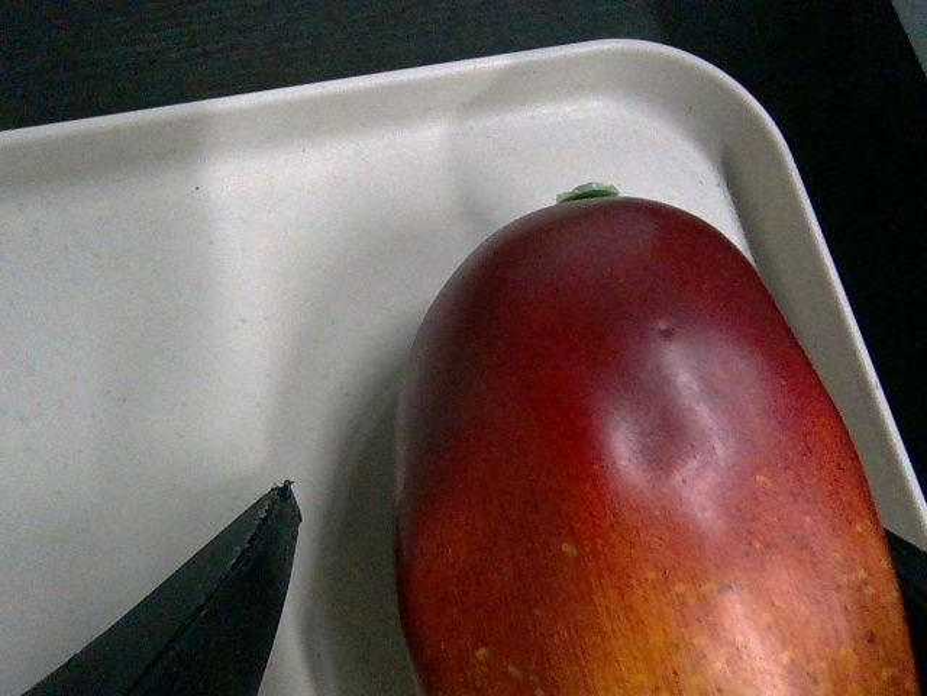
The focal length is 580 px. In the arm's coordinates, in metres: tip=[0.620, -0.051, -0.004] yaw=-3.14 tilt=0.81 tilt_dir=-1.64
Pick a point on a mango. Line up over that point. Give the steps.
Mango: pixel (638, 479)
Going straight down, the gripper lands at: (529, 492)
Offset right in the image ≈ 0.006 m
Offset up in the image ≈ -0.001 m
Image right, in the arm's axes = (cos(yaw), sin(yaw)) = (cos(-3.14), sin(-3.14)) = (-1.000, -0.002)
Image up, in the arm's axes = (-sin(yaw), cos(yaw)) = (0.002, -1.000)
Move = offset right × image right + offset up × image up = 0.006 × (-1.000, -0.002) + (-0.001) × (0.002, -1.000) = (-0.006, 0.001) m
Target = tip + move = (0.620, -0.051) + (-0.006, 0.001) = (0.614, -0.050) m
Distance to move = √((-0.006)² + 0.001²) = 0.006 m
Lined up to begin with (within 0.02 m)? 0.006 < 0.02, so yes
